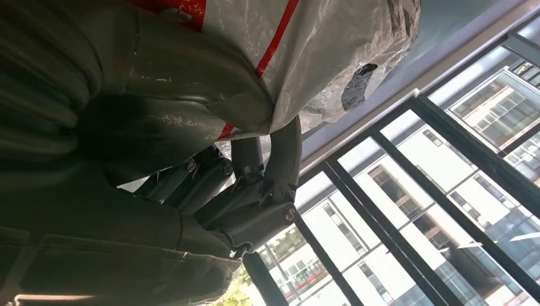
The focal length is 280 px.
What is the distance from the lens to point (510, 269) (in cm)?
211.5

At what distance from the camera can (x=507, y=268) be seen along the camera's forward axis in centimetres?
212.1

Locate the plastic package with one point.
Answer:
(319, 57)
